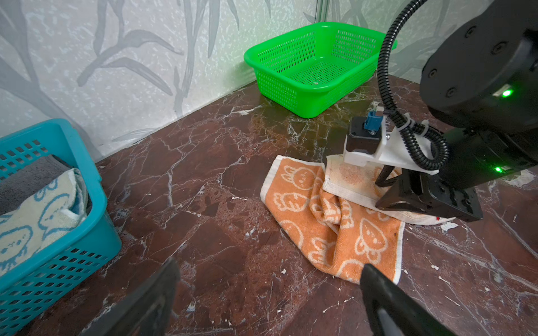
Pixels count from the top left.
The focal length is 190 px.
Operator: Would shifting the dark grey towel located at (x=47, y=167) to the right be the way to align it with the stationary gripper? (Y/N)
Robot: Y
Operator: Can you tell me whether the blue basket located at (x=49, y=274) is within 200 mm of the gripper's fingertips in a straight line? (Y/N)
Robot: N
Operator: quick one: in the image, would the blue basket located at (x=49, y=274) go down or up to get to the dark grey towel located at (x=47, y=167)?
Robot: up
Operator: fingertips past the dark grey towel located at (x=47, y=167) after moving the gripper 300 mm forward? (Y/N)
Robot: Y
